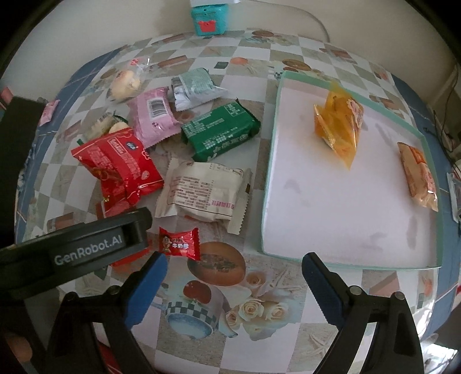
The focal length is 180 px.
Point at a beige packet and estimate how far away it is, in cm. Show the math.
Pixel: (204, 191)
Endpoints: (198, 219), (210, 162)
Span in the image = sqrt((210 - 198)^2 + (219 - 162)^2) = 58 px
Actual span: about 5.3 cm
Depth = focal length * actual span / span in the image = 180 * 5.3 / 58 = 16.4 cm
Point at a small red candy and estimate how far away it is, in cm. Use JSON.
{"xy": [172, 243], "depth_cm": 14.5}
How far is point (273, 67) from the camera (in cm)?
22.9
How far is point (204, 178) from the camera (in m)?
0.156
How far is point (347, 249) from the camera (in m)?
0.150
